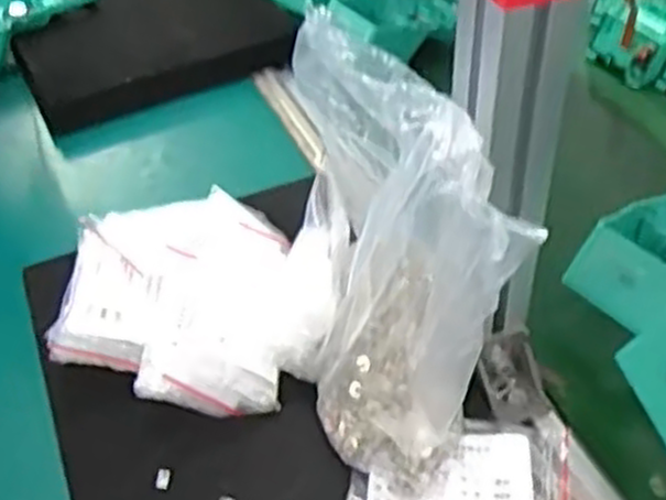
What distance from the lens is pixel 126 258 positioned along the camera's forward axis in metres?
0.58

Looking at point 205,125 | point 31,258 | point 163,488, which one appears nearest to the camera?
point 163,488

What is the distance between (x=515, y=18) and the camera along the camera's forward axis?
39.6 cm

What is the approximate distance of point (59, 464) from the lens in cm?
51.6

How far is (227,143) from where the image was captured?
2.487ft

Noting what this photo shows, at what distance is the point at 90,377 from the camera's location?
555mm

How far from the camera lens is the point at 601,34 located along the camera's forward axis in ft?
2.77

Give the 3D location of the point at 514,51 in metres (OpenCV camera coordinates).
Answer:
(0.082, -0.090, 0.408)

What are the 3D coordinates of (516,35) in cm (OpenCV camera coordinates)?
(8.2, -9.6, 40.3)

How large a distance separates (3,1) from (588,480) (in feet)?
2.62

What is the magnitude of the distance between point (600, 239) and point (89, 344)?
339mm

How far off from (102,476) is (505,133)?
0.987 feet

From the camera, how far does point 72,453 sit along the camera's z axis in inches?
20.55

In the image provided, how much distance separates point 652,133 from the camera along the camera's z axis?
78.0 cm

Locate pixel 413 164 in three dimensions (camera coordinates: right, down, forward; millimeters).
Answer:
(36, -38, 400)

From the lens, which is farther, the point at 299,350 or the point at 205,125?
the point at 205,125

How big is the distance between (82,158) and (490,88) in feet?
1.49

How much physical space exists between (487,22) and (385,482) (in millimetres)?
253

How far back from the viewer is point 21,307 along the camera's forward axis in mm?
606

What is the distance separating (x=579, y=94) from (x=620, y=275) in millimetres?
315

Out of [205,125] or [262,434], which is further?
[205,125]

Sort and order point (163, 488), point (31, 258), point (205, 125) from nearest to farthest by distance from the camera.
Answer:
point (163, 488) → point (31, 258) → point (205, 125)
